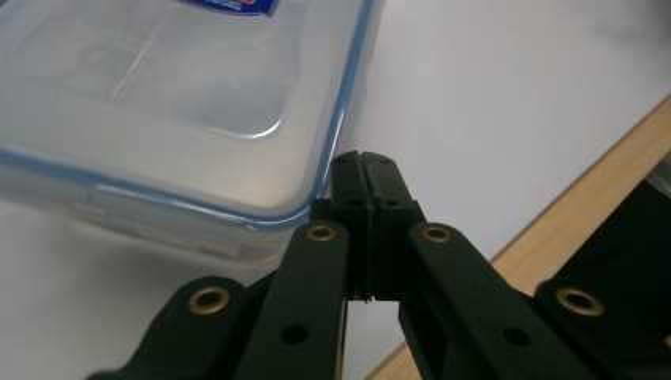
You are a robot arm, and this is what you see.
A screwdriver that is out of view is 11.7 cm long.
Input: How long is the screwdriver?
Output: The screwdriver is 11.7 cm long.
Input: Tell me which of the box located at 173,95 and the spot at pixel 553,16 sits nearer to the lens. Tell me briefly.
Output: The nearer one is the box located at 173,95.
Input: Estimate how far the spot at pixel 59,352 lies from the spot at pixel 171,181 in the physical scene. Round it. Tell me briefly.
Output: 0.08 meters
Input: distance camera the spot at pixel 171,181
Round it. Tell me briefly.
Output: Somewhere near 0.16 meters.
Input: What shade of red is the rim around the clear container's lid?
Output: It's blue, not red.
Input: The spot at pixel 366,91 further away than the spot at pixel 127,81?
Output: Yes.
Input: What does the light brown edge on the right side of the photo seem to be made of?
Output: It seems to be made of wood.
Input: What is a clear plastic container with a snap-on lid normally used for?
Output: Storing food
